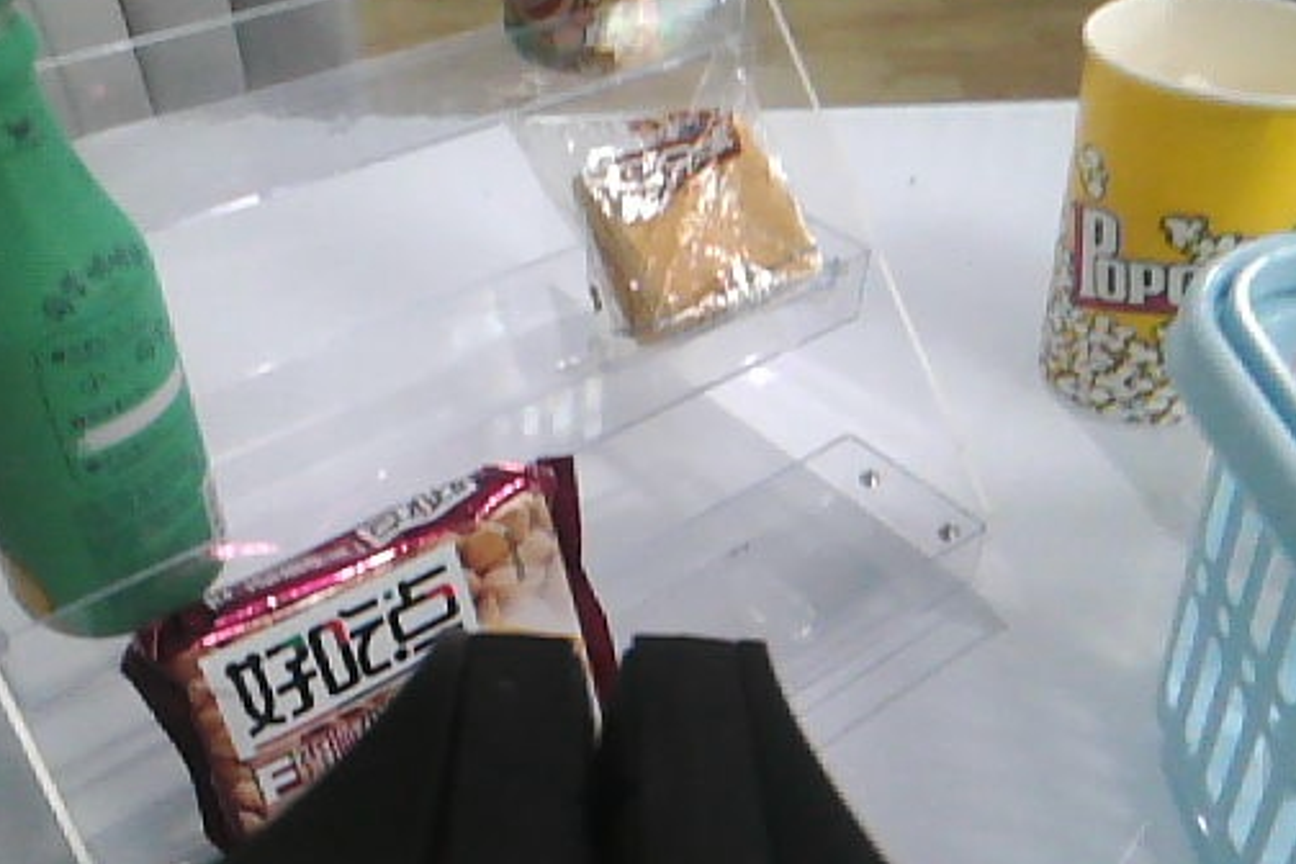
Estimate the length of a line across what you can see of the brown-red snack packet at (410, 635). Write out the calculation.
Physical span ≈ 13.4 cm
Endpoints: (169, 733), (581, 566)
Apparent span = sqrt((581 - 169)^2 + (733 - 566)^2) = 445 px
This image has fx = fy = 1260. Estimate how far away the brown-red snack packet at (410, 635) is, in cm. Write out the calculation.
Distance from the camera = focal length * physical span / apparent span = 1260 * 13.4 / 445 = 37.9 cm
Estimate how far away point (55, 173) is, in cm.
31.0
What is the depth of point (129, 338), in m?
0.333
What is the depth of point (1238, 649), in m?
0.384
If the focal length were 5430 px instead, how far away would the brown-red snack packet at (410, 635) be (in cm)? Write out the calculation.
Distance from the camera = focal length * physical span / apparent span = 5430 * 13.4 / 445 = 163.5 cm
